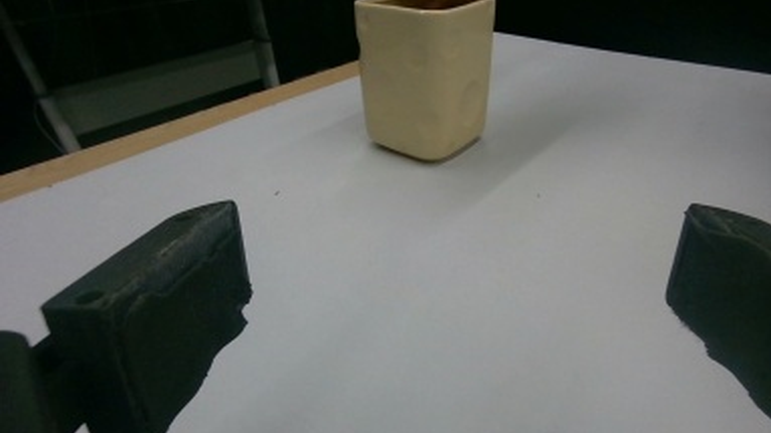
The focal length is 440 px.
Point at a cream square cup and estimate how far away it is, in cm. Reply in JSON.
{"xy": [427, 75], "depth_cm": 29.5}
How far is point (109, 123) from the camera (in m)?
1.39
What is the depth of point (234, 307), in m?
0.08
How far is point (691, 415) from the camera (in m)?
0.17
